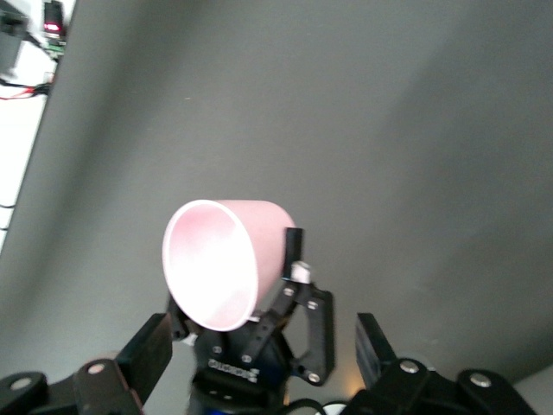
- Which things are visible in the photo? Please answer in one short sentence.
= A pink cup, a black robotic arm, the dark fingers of a gripper, a grey surface and some electronic parts with wires are visible.
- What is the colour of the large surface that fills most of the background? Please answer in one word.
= Grey
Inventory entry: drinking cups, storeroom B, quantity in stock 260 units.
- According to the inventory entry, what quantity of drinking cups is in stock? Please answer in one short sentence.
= The quantity in stock is 260 units.
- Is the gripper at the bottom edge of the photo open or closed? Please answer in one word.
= Open
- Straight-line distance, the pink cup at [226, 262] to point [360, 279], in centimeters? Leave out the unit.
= 51.5
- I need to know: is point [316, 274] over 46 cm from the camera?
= yep
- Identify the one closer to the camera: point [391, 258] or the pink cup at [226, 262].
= pink cup at [226, 262]
